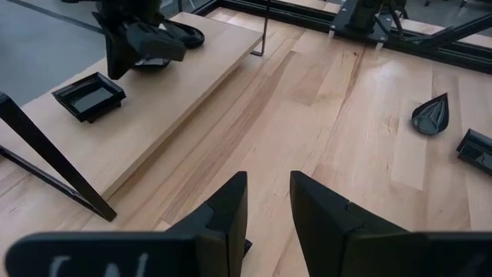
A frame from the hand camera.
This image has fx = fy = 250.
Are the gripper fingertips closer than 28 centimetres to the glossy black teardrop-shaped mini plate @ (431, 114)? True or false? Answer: False
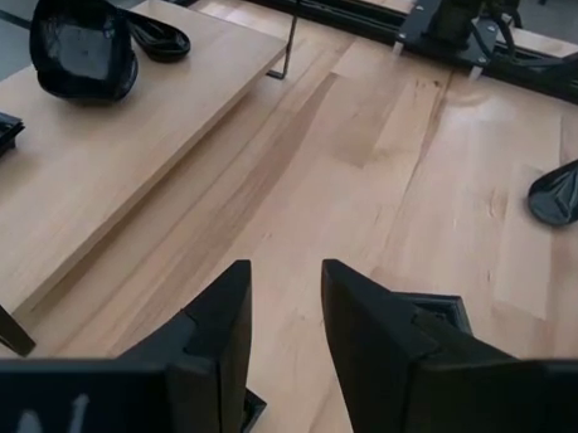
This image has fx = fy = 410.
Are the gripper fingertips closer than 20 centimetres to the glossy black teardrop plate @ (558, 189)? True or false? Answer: False
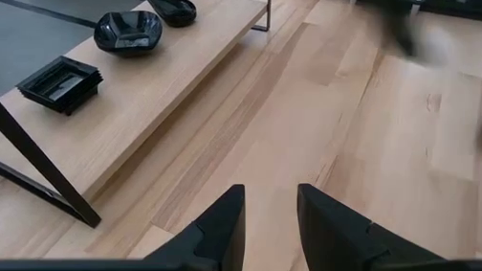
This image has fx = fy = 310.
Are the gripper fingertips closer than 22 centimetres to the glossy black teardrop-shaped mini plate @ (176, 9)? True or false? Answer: False
